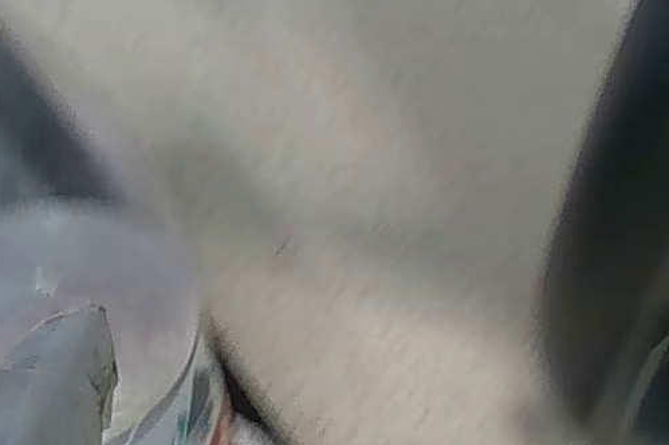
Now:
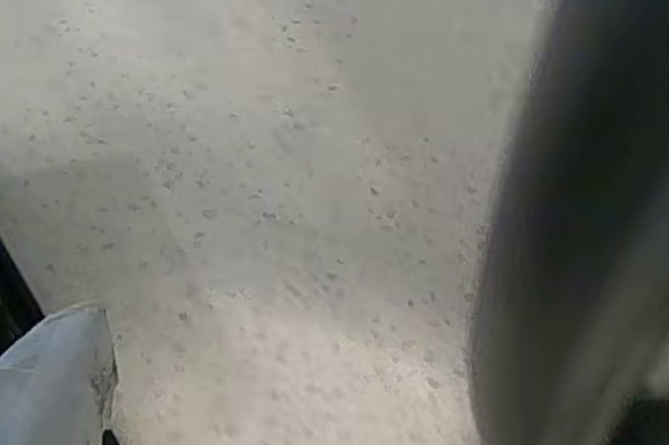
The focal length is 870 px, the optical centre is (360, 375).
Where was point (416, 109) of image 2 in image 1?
[466, 103]
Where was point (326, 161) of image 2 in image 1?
[391, 146]
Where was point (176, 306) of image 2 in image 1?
[269, 262]
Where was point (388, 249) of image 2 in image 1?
[446, 218]
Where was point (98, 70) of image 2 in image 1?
[191, 68]
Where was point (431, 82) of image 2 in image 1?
[478, 81]
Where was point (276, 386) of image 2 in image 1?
[357, 327]
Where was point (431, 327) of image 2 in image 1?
[484, 281]
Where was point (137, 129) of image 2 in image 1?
[227, 118]
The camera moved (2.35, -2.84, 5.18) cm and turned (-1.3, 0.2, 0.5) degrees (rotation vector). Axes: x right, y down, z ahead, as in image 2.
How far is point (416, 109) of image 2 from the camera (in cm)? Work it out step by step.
Same point in image 1: (466, 103)
Lens distortion: small
Corrected for the turn = (466, 103) rotated by (1.3, -0.2, -0.5) degrees = (461, 80)
Shift in x = 461 − 416 = 45 px
Pixels from centre = 461 − 360 = 101 px
Depth = (focal length × move right − pixels from centre × move ahead) / shift = (870 × 2.35 − 101 × 5.18) / 45 = (2044.5 − 523.18) / 45 = 1521.32 / 45 = 33.8 cm
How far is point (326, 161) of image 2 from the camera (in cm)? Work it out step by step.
Same point in image 1: (391, 146)
Lens distortion: small
Corrected for the turn = (391, 146) rotated by (1.3, -0.2, -0.5) degrees = (386, 125)
Shift in x = 386 − 326 = 60 px
Pixels from centre = 386 − 360 = 26 px
Depth = (focal length × move right − pixels from centre × move ahead) / shift = (870 × 2.35 − 26 × 5.18) / 60 = (2044.5 − 134.68) / 60 = 1909.82 / 60 = 31.8 cm
